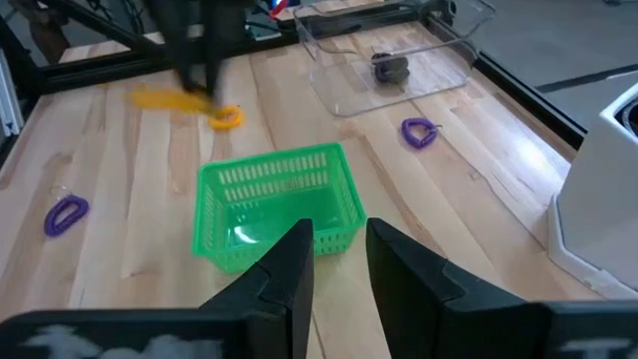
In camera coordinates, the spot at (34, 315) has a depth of 3cm.
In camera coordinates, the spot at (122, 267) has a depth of 35cm.
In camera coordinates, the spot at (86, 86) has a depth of 60cm.
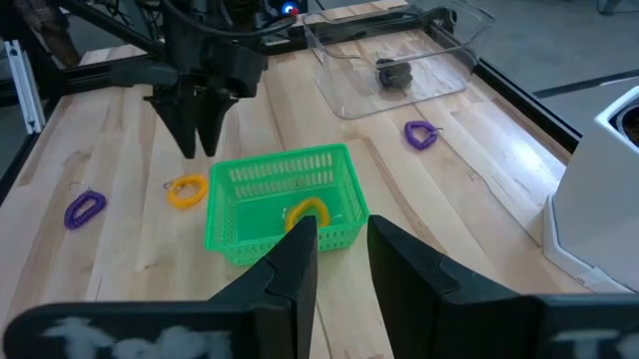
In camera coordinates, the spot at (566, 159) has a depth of 40cm.
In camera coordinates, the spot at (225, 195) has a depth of 36cm.
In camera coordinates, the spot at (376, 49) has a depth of 64cm.
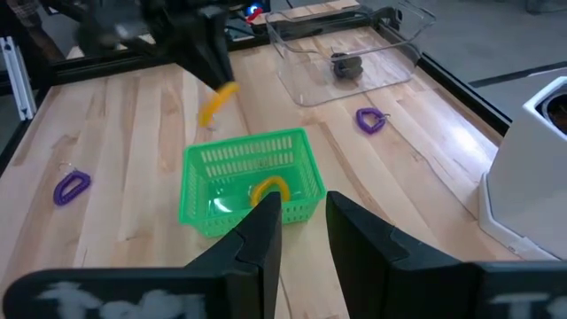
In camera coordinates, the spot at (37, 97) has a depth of 57cm.
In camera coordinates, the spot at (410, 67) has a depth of 51cm.
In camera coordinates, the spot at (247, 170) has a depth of 39cm.
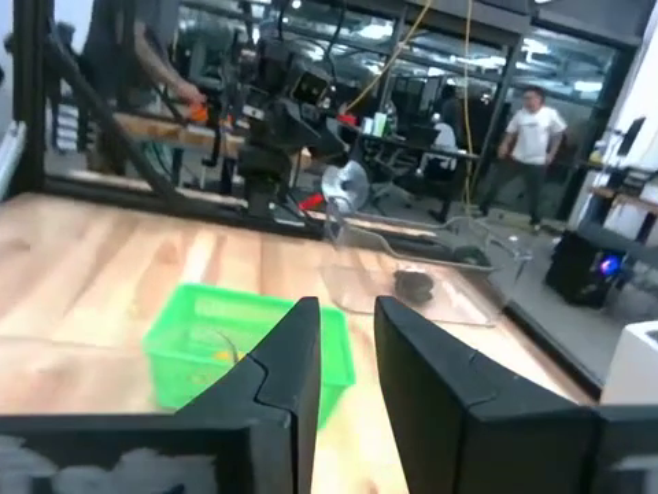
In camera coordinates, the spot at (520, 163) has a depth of 460cm.
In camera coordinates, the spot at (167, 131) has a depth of 165cm.
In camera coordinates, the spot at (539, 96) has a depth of 440cm.
